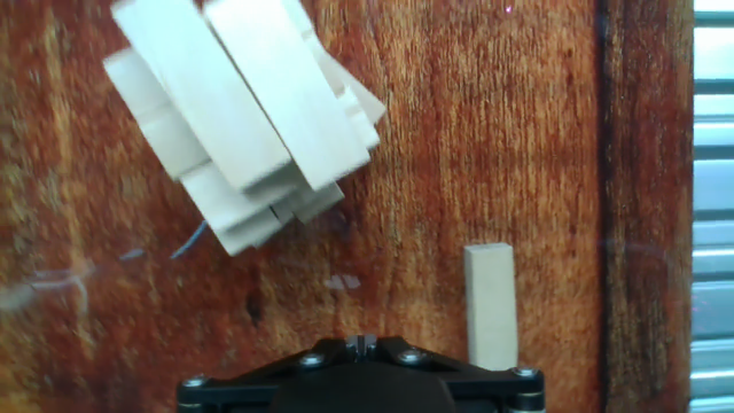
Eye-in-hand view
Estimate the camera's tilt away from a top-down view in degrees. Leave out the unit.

9

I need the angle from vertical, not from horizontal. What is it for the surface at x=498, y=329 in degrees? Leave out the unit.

88

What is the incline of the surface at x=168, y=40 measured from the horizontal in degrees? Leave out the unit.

2

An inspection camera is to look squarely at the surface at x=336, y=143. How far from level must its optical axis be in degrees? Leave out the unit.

87

